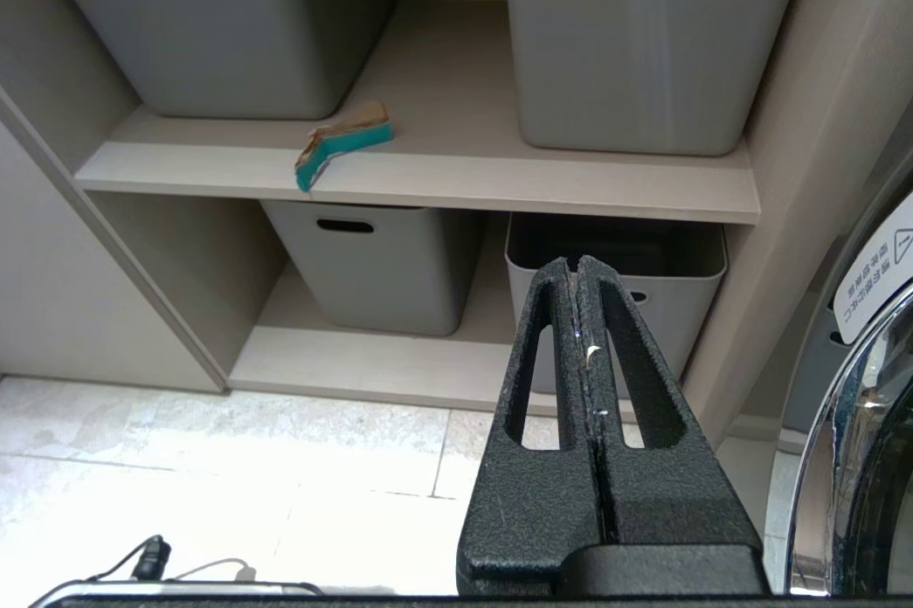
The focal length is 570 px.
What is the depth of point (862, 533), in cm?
35.4
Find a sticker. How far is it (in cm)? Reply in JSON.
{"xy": [892, 257], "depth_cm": 31.1}
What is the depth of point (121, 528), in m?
0.802
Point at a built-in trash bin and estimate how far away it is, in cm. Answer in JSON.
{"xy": [383, 257], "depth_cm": 79.8}
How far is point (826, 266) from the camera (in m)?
0.513
